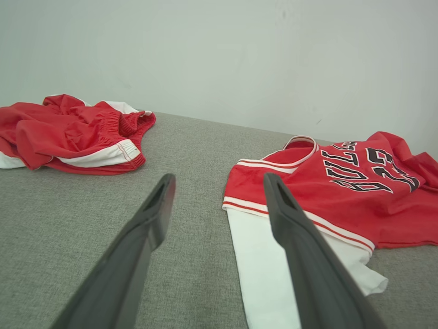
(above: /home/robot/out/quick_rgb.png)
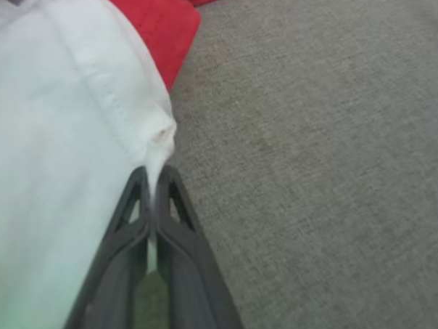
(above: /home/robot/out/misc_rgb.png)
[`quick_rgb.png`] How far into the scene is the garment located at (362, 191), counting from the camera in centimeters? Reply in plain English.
24.7 cm.
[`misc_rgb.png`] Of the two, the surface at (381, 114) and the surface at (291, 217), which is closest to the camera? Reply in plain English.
Pretty sure it's the surface at (291, 217).
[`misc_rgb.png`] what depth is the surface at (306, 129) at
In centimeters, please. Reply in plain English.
Somewhere near 14.7 cm.
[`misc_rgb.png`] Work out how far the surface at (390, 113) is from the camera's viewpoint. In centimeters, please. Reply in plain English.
It's roughly 16.7 cm from the lens.
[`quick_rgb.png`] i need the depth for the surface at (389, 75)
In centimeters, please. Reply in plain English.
Somewhere near 56.8 cm.
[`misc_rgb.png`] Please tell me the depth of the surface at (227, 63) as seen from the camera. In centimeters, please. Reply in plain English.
Estimated at 15.0 cm.
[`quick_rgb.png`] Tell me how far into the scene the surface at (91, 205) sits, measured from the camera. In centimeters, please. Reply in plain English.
Estimated at 21.0 cm.
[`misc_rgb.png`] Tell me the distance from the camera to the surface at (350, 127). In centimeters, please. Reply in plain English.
Maybe 15.5 cm.
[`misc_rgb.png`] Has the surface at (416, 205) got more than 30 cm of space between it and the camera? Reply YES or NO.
NO
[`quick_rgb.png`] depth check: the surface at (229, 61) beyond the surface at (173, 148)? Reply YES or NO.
YES
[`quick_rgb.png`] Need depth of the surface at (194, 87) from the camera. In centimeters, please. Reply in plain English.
The camera is 59.3 cm from the surface at (194, 87).
